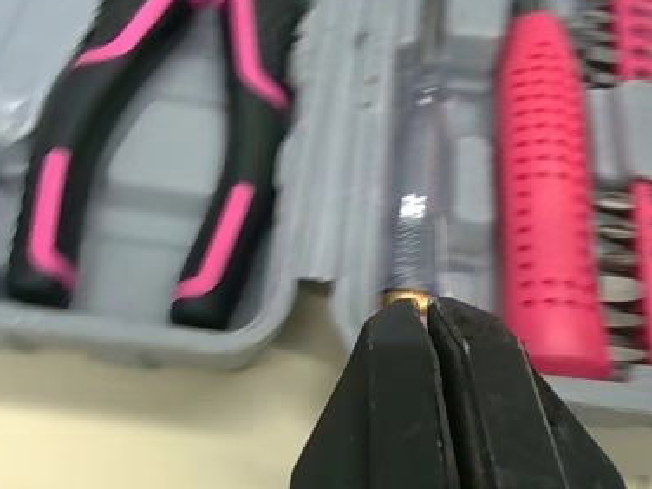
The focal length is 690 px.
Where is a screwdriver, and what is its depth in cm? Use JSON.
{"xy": [550, 292], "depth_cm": 14.8}
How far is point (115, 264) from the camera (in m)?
0.147
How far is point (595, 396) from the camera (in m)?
0.142
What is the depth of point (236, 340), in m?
0.134
